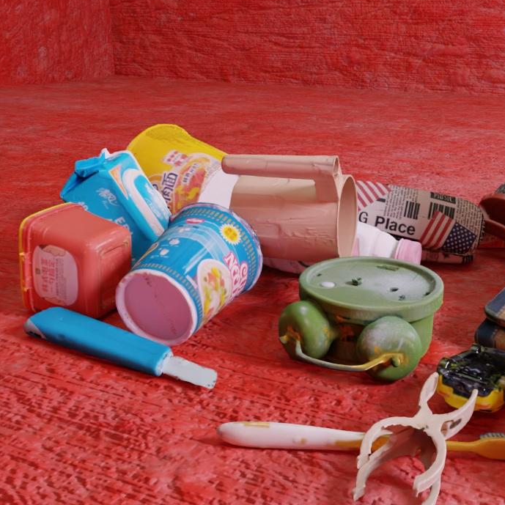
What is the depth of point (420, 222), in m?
0.69
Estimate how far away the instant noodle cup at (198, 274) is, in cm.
57.1
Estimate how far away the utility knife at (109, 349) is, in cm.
52.0
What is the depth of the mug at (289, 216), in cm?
61.2
